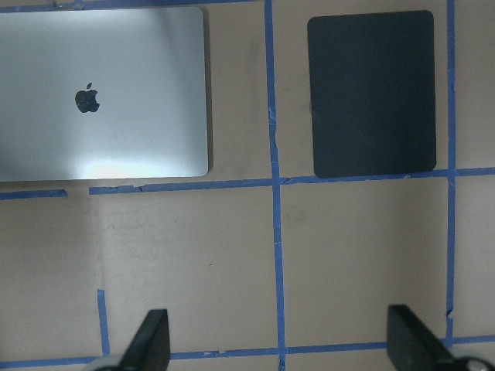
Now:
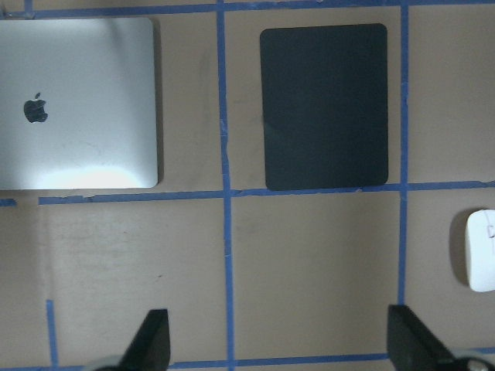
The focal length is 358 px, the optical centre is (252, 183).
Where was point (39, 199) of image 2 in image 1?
[90, 188]
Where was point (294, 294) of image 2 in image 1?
[342, 281]
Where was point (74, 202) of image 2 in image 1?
[125, 191]
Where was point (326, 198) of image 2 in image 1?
[374, 184]
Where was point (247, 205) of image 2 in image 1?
[296, 193]
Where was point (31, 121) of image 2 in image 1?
[82, 111]
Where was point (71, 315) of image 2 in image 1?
[122, 305]
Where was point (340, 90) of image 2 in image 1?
[388, 76]
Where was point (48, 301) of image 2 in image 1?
[99, 290]
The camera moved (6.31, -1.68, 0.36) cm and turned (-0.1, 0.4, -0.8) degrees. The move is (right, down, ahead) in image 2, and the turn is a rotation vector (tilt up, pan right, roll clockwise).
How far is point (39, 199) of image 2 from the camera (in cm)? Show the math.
In image 1: (90, 188)
Lens distortion: small
Corrected for the turn = (90, 188) rotated by (0.1, -0.4, 0.8) degrees = (87, 185)
Shift in x = 87 - 39 = 48 px
Pixels from centre = 87 - 252 = -165 px
Depth = (focal length * move right - pixels from centre * move ahead) / shift = (358 * 6.31 - (-165) * 0.36) / 48 = (2258.98 - (-59.4)) / 48 = 2318.38 / 48 = 48.3 cm
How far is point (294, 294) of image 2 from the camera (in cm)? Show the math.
In image 1: (342, 281)
Lens distortion: small
Corrected for the turn = (342, 281) rotated by (0.1, -0.4, 0.8) degrees = (338, 281)
Shift in x = 338 - 294 = 44 px
Pixels from centre = 338 - 252 = 86 px
Depth = (focal length * move right - pixels from centre * move ahead) / shift = (358 * 6.31 - 86 * 0.36) / 44 = (2258.98 - 30.96) / 44 = 2228.02 / 44 = 50.6 cm
